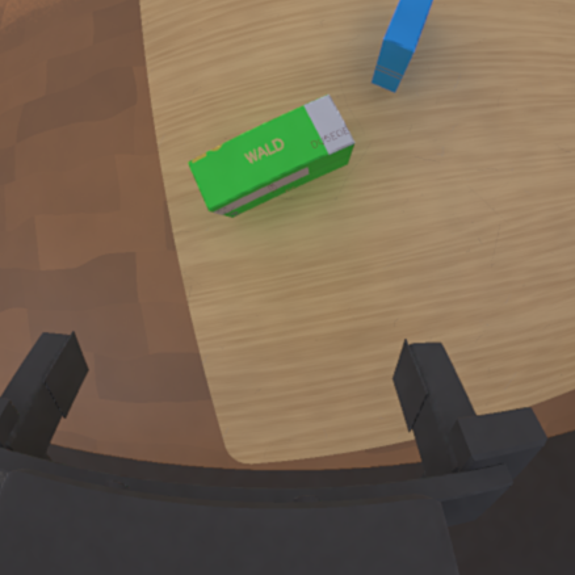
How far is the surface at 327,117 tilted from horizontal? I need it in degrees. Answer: 0
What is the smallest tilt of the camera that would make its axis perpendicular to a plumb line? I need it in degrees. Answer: 81
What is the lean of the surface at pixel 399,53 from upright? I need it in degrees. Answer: 1
